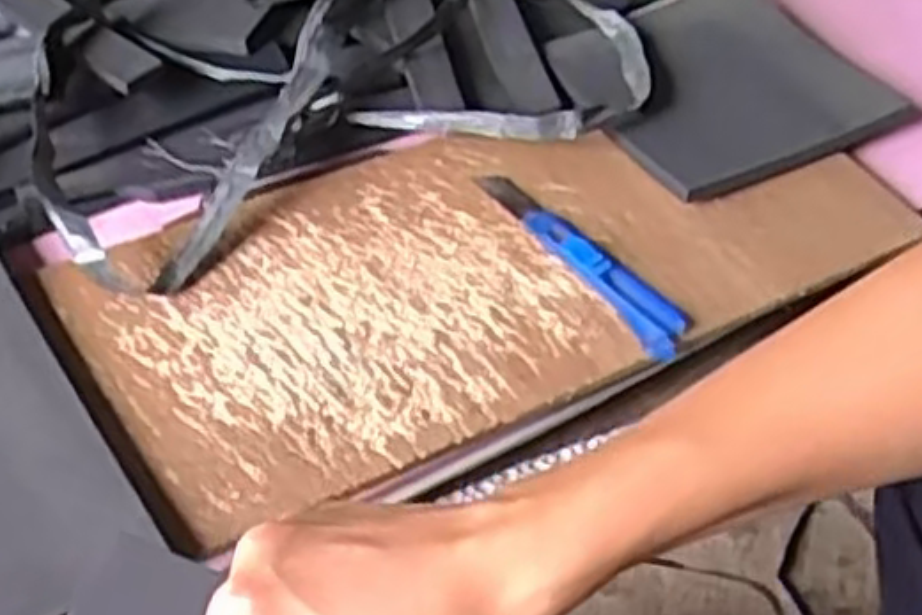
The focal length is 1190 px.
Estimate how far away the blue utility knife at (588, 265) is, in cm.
72.6
